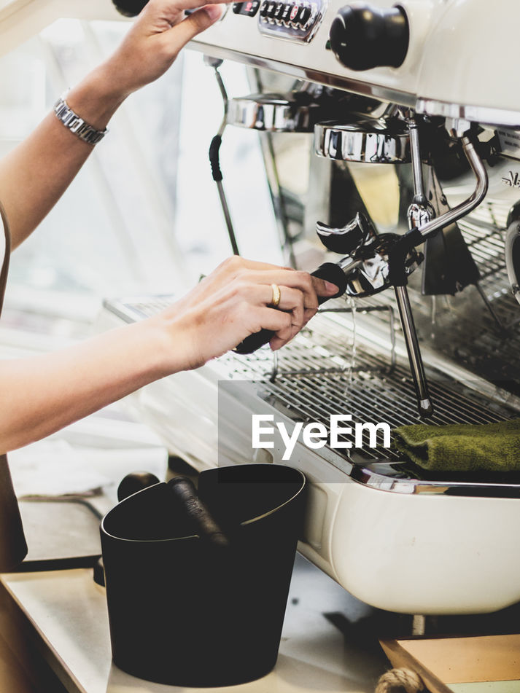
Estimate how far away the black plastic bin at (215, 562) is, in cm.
157.4
